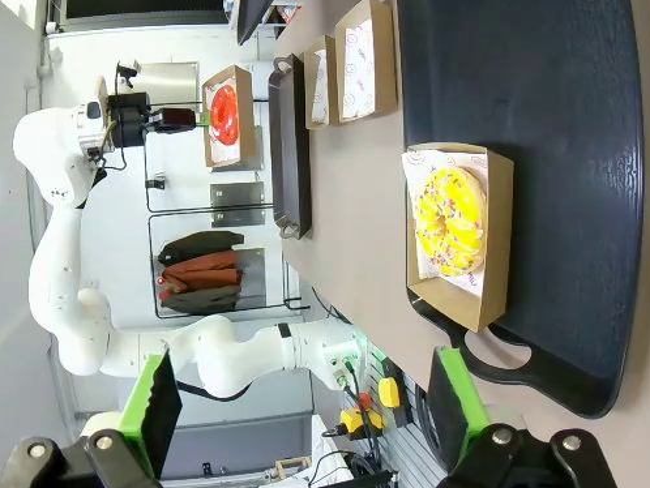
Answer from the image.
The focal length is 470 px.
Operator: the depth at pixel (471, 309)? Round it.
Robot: 0.39 m.
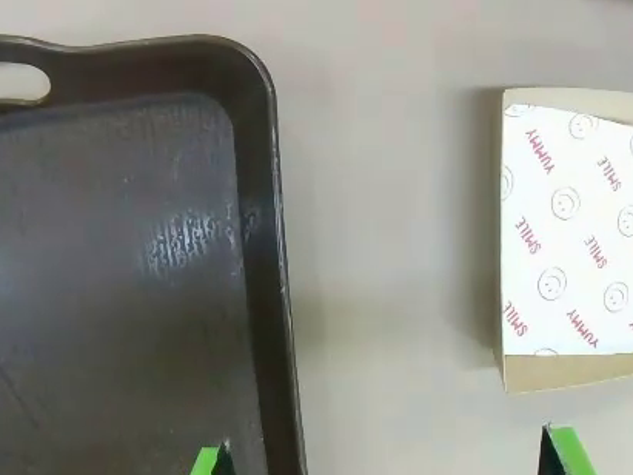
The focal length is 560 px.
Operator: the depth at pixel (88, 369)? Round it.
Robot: 0.25 m.
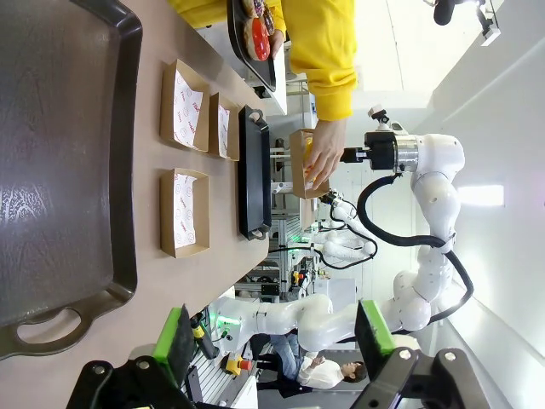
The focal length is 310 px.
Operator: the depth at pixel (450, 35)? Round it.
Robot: 3.43 m.
